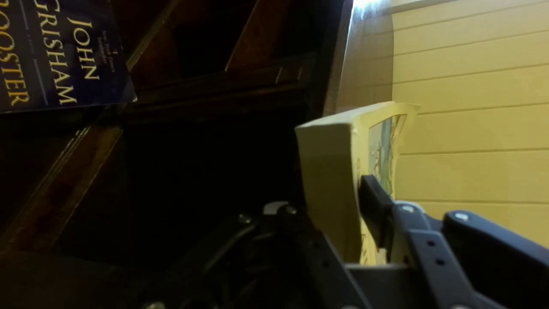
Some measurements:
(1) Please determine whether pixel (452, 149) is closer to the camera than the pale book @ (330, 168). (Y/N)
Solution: N
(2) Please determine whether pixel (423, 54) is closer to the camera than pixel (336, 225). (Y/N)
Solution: N
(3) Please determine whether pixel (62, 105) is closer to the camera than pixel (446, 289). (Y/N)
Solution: N
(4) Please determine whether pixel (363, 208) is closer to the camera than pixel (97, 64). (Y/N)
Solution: Y
